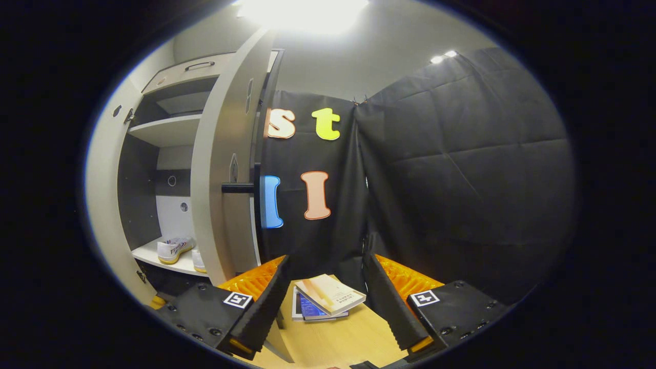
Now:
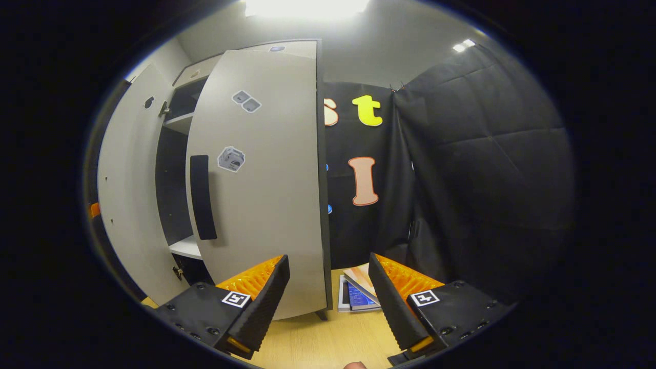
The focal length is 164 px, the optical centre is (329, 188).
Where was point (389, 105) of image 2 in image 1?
[349, 119]
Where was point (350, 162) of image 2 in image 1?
[303, 176]
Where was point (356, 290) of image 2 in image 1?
[307, 302]
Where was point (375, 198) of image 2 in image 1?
[327, 212]
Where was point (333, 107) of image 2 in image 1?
[291, 120]
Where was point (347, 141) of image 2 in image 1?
[301, 155]
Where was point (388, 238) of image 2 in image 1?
[341, 251]
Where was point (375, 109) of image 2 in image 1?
[334, 123]
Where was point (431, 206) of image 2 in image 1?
[384, 221]
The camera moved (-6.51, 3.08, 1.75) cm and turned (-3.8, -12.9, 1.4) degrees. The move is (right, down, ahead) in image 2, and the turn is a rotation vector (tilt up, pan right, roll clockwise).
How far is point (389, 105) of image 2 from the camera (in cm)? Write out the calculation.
Match in image 1: (349, 119)
Lens distortion: too large to triangulate
Depth by eye ≈ 103.2 cm
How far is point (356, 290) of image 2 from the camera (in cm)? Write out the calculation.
Match in image 1: (307, 302)
Lens distortion: too large to triangulate
Depth by eye ≈ 53.3 cm
